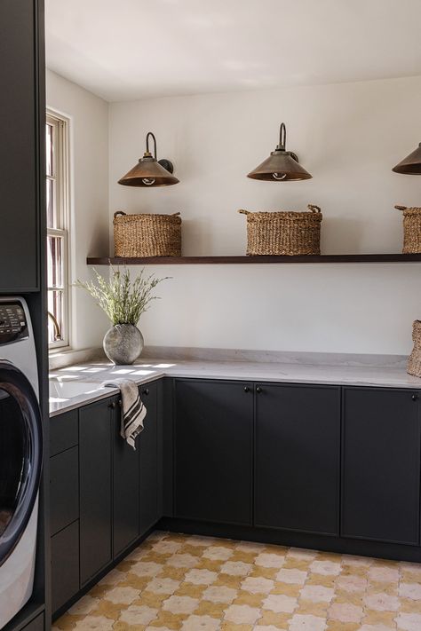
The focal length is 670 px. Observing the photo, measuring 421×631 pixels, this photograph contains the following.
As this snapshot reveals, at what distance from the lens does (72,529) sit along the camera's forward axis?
2709 millimetres

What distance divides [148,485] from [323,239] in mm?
1761

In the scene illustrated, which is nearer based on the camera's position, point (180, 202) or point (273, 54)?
point (273, 54)

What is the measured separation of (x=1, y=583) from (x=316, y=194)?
2810mm

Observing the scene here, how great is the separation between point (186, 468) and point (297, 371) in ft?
2.64

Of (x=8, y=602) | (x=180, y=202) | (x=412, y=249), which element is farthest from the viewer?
(x=180, y=202)

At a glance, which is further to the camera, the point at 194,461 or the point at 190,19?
the point at 194,461

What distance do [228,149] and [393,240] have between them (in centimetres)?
116

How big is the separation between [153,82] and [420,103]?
1.55 meters

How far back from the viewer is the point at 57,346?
3.91 meters

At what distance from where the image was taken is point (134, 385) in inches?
127

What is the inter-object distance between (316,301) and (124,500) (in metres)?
1.65

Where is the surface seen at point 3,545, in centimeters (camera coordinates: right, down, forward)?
(-65, 72, 208)

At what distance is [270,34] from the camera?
3145 millimetres

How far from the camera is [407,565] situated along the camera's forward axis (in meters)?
3.33

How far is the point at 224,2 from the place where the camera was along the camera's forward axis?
2.80m

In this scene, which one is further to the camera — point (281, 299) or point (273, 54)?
point (281, 299)

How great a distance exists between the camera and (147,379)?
3449 millimetres

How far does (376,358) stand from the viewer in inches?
154

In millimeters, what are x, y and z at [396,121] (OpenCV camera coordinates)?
(1081, -1130, 3869)

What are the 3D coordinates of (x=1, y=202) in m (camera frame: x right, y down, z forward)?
(-0.64, -0.35, 2.04)

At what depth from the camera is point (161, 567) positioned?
3250 mm

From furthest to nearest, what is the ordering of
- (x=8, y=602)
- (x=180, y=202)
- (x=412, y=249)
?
(x=180, y=202) > (x=412, y=249) > (x=8, y=602)
